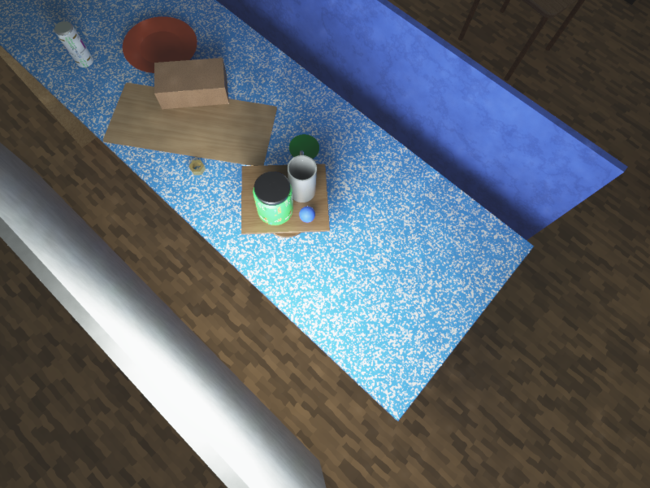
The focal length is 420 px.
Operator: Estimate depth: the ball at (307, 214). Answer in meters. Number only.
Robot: 1.02
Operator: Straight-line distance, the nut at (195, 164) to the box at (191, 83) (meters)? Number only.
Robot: 0.25
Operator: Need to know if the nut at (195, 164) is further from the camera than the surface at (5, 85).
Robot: No.
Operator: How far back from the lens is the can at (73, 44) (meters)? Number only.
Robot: 1.24
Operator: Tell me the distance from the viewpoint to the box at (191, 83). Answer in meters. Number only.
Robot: 1.24
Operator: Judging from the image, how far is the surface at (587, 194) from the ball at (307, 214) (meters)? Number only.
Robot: 0.76
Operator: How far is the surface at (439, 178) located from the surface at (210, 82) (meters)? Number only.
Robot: 0.74
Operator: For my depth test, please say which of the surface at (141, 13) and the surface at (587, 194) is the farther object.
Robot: surface at (141, 13)
